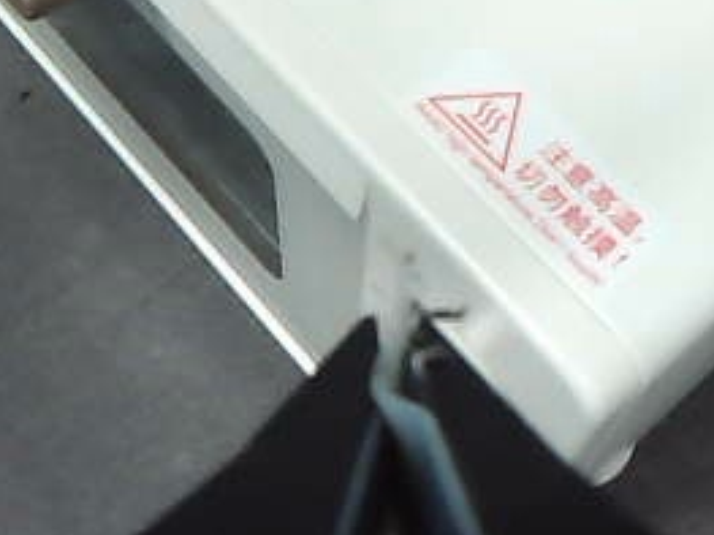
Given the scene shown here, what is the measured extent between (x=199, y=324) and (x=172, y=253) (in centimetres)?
2.8

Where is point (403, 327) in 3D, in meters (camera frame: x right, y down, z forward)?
(0.005, 0.006, 0.124)

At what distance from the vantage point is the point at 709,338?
9.23 inches

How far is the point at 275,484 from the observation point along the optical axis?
0.307 ft

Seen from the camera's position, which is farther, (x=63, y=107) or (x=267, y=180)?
(x=63, y=107)

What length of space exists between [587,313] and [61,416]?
0.798ft

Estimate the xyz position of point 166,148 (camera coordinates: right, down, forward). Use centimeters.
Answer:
(-5.7, -3.6, 36.5)

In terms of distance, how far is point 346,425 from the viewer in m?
0.10

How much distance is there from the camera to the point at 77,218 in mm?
443

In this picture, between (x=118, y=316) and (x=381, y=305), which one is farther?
(x=118, y=316)

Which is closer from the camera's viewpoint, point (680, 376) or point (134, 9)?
point (680, 376)

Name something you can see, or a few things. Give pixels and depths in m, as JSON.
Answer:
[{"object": "warning sticker", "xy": [538, 164], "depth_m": 0.231}]

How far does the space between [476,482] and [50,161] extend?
380 mm

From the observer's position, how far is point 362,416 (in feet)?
0.35

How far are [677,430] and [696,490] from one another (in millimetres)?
20

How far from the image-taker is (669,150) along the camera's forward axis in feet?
0.76

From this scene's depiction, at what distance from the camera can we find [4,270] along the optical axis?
0.43 meters

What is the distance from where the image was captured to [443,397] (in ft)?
0.36
